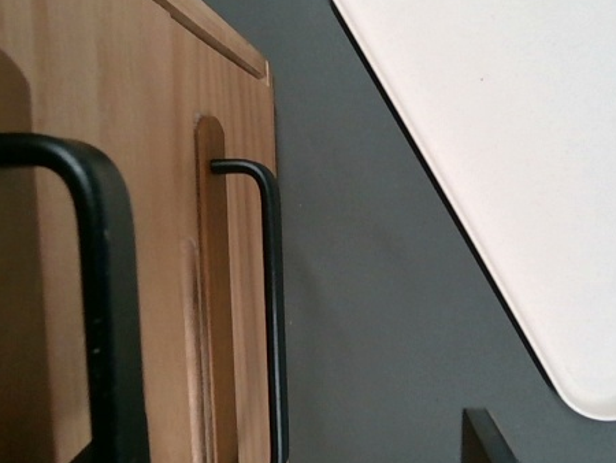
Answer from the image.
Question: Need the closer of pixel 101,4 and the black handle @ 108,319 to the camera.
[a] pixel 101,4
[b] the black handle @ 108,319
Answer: b

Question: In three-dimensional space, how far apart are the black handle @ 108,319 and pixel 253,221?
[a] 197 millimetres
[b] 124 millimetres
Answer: a

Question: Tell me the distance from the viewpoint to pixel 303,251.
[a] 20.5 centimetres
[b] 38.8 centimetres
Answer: b

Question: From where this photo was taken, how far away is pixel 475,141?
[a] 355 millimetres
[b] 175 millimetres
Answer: a

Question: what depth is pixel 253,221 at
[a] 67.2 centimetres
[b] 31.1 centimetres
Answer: b

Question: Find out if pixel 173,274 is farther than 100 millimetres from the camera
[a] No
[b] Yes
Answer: b

